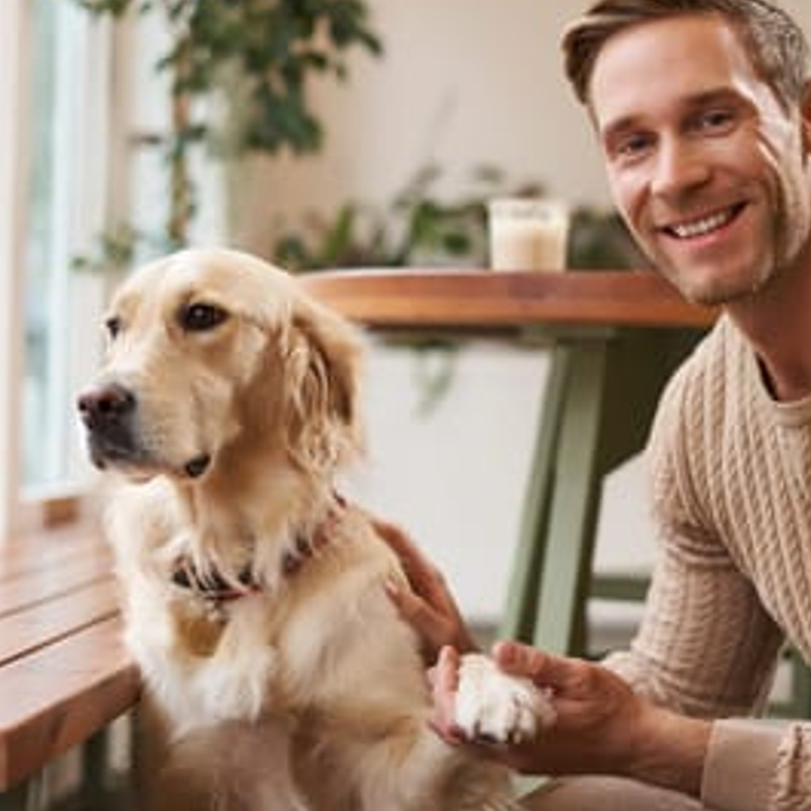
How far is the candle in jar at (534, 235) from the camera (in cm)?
211.7
